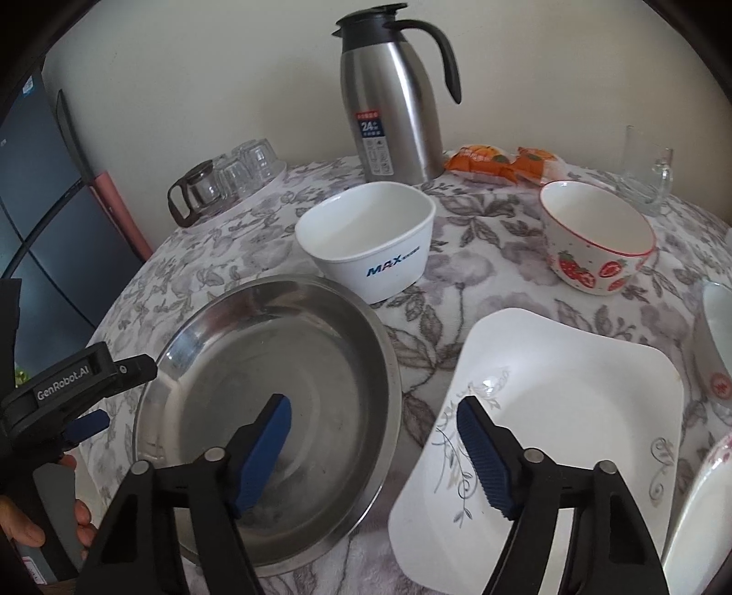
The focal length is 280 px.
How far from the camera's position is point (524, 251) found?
23.4 cm

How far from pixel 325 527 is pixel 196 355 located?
0.664ft

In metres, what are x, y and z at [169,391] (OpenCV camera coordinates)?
(-0.195, 0.066, 0.214)

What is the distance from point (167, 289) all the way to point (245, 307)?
0.24m

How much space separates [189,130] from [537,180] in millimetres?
873

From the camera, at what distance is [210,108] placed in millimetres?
481

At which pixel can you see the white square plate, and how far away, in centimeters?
[571, 389], 14.5 centimeters

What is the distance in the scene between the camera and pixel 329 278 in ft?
0.72

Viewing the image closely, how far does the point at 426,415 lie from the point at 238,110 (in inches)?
29.35

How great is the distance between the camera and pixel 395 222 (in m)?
0.27

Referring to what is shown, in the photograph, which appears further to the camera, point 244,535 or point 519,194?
point 519,194

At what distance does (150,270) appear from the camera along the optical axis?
0.44 meters

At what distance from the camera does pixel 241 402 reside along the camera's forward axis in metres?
0.20

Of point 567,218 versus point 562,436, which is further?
point 567,218

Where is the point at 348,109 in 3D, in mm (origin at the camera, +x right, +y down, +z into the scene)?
(-31, -289, 301)

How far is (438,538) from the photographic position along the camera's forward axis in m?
0.10

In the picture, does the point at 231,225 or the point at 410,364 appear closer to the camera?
the point at 410,364

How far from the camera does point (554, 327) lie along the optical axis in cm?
15.3
